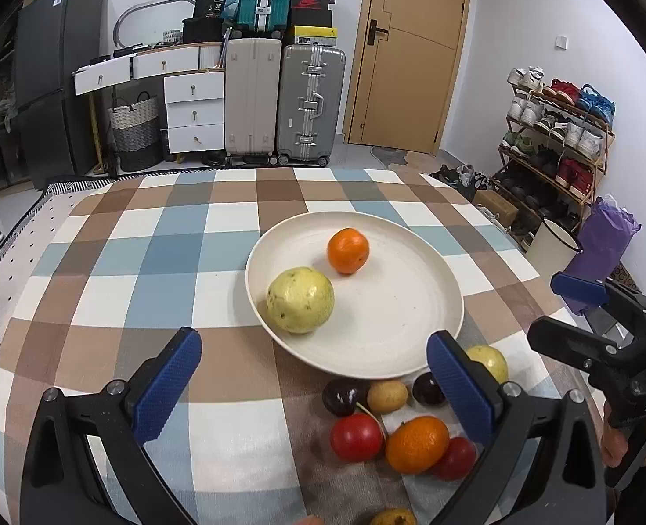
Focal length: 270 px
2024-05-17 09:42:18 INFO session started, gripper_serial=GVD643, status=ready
Query: In three-dimensional space, how far apart are the desk located at <101, 258> and the plate located at <435, 284> (cm)? Roughly is fine. Spell it out.
Result: thirty-nine centimetres
Query: Please tell me the depth of the desk located at <101, 258> as seen from the camera. [cm] Roughly is fine. Spell it out.
Result: twenty-five centimetres
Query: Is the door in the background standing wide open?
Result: No, the door is closed.
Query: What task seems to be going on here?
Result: Putting fruit on a plate
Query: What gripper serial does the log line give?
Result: GVD643
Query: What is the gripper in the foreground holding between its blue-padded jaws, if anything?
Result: It isn't gripping anything; its jaws are open.
